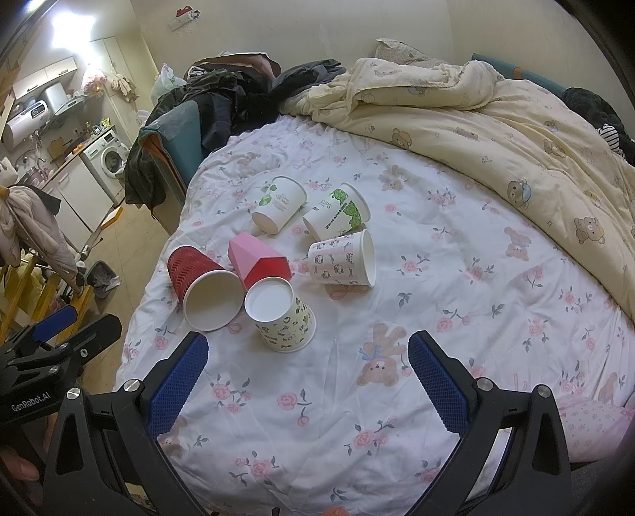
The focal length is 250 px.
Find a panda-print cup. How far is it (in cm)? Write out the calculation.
Location: (342, 260)
Endpoints: (340, 236), (343, 284)
Span in pixels = sqrt((343 - 340)**2 + (284 - 236)**2) = 48 px
Physical span ~ 5.6 cm
Distance from the camera = focal length * physical span / span in pixels = 250 * 5.6 / 48 = 29.2 cm
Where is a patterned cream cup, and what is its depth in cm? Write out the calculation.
Location: (285, 321)
Endpoints: (258, 328), (302, 301)
Span in pixels = sqrt((302 - 258)**2 + (328 - 301)**2) = 52 px
Physical span ~ 5.2 cm
Distance from the camera = focal length * physical span / span in pixels = 250 * 5.2 / 52 = 25.0 cm
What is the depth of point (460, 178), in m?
0.383
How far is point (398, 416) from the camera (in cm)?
18.9
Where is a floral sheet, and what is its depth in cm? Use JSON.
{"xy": [296, 432], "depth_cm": 20.3}
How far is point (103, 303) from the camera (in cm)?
113.7
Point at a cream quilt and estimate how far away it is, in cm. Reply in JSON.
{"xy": [461, 99], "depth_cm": 41.4}
